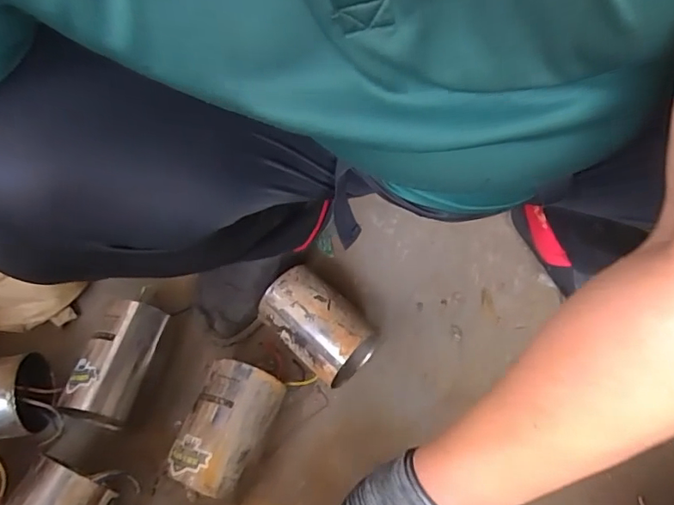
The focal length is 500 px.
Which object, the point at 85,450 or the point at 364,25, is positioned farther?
the point at 85,450

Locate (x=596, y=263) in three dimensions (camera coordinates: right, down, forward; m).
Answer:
(0.300, 0.013, 0.578)

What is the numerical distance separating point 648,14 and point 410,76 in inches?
4.28

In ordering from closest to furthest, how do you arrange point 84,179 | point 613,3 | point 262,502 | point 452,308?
1. point 613,3
2. point 84,179
3. point 262,502
4. point 452,308

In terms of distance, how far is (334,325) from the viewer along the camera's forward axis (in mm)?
577

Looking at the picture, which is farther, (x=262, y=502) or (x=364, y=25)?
(x=262, y=502)

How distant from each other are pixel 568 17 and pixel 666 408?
19.6cm

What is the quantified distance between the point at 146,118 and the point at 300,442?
17.04 inches

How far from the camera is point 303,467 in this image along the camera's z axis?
0.580 m

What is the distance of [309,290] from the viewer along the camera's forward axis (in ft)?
1.983

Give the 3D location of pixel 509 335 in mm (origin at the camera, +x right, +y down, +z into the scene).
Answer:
(231, 111, 671)

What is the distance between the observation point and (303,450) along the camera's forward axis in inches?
23.26

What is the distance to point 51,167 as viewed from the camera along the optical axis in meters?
0.264

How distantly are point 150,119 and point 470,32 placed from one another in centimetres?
18.3

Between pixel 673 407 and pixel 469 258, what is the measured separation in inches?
19.33

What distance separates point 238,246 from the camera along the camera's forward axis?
0.444 m

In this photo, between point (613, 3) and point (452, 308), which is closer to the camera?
point (613, 3)

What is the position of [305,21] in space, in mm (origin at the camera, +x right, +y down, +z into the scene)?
(-15, -112, 244)

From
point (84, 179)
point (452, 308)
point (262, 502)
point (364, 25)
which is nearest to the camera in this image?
point (364, 25)

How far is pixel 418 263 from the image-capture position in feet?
2.391

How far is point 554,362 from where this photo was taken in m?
0.289

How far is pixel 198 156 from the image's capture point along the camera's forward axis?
1.029ft

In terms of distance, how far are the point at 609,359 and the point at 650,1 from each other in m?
0.170
